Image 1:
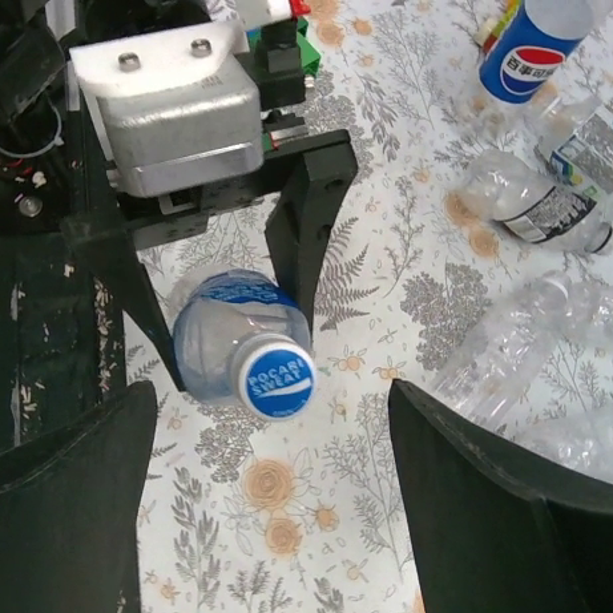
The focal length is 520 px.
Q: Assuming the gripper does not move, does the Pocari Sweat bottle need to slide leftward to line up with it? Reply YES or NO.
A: NO
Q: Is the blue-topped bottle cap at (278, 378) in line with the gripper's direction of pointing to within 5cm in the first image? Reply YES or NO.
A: YES
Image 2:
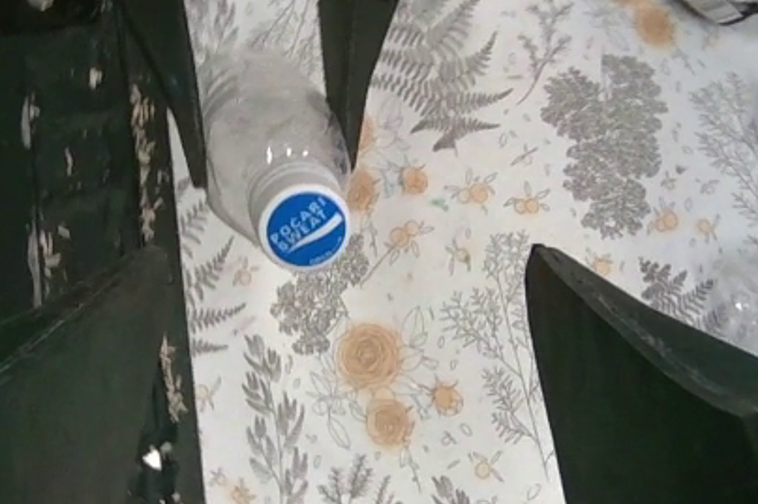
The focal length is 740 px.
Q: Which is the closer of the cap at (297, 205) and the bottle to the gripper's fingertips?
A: cap
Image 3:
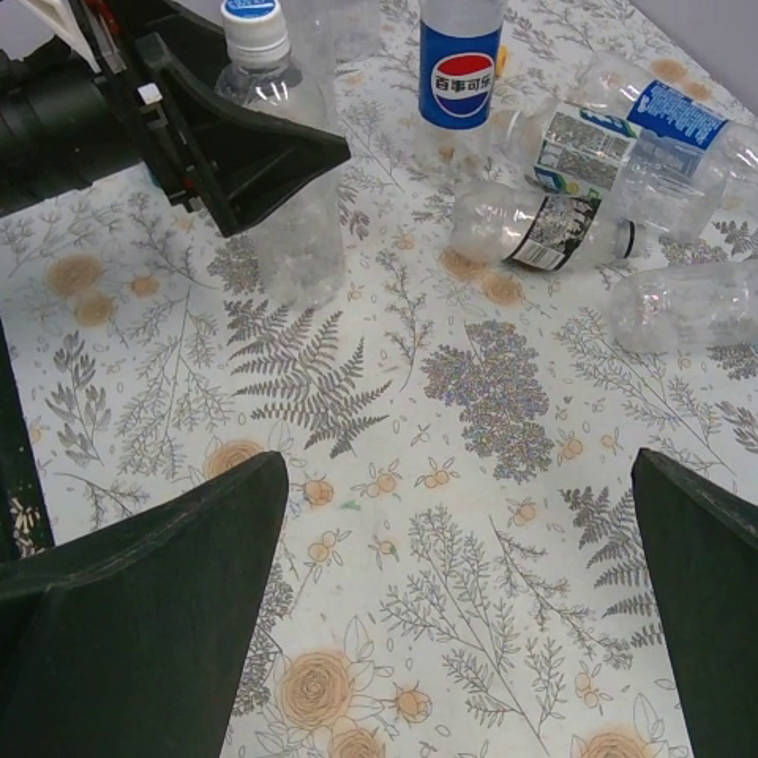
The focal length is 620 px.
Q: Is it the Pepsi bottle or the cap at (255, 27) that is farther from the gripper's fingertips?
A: Pepsi bottle
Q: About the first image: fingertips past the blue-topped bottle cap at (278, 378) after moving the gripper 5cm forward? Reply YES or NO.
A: YES
